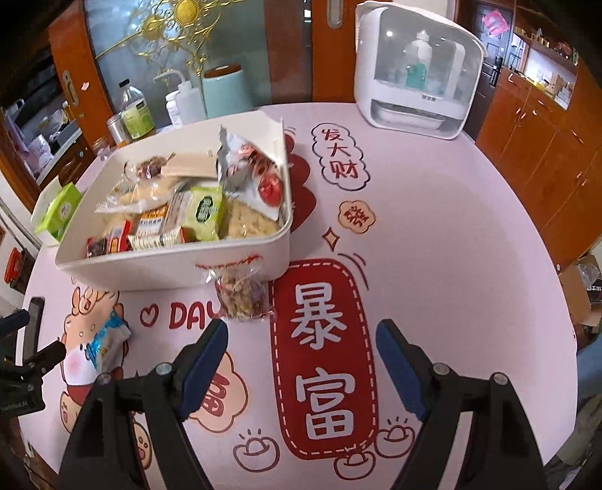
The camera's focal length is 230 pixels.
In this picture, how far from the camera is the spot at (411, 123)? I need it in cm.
38.9
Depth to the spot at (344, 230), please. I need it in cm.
27.4
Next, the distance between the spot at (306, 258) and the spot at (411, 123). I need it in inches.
15.5
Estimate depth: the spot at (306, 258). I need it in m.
0.255
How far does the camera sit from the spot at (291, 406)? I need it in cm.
17.7
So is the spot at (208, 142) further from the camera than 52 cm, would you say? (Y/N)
N
